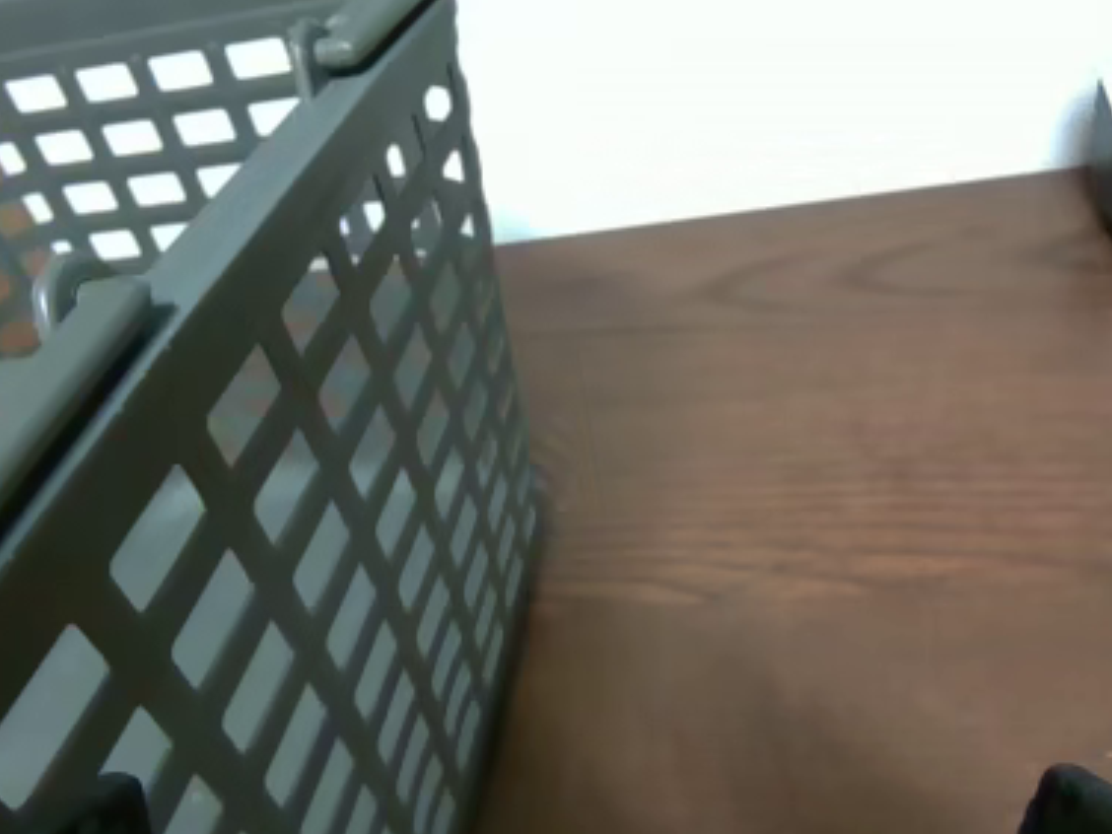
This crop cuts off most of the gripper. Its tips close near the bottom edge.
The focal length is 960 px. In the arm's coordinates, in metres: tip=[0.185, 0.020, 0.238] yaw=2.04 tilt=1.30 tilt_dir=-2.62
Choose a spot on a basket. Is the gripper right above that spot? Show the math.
Basket: at (87, 489)
Going straight down, the gripper lands: below the picture
Error right in the picture ≈ -0.064 m
Error up in the picture ≈ 0.045 m
Picture right, in the arm's axes = (cos(yaw), sin(yaw)) = (cos(2.04), sin(2.04)) = (-0.452, 0.892)
Picture up, in the arm's axes = (-sin(yaw), cos(yaw)) = (-0.892, -0.452)
Move = error right × picture right + error up × picture up = -0.064 × (-0.452, 0.892) + 0.045 × (-0.892, -0.452) = (-0.011, -0.077) m
New position = tip + move = (0.185, 0.020) + (-0.011, -0.077) = (0.174, -0.057) m
Distance to move = √((-0.011)² + (-0.077)²) = 0.078 m
Lined up (within 0.02 m)? 0.078 ≥ 0.02, so no
